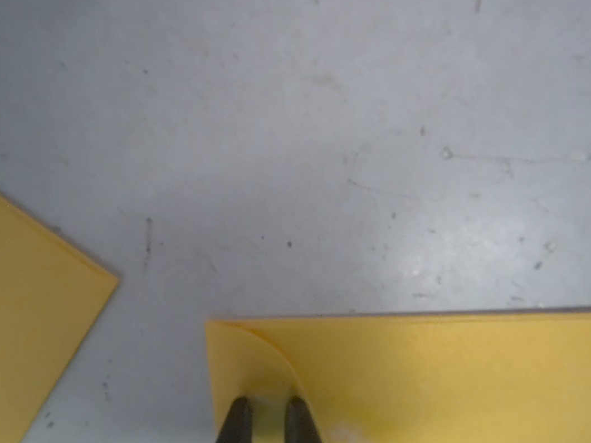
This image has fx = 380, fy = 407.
Q1. What 3D move, in the hand's own frame, puts the fingertips on the yellow envelope near (500, 428), in meters? Answer in a sentence.
A1. The move is 0.058 m to the right, 0.002 m down and 0.001 m back.

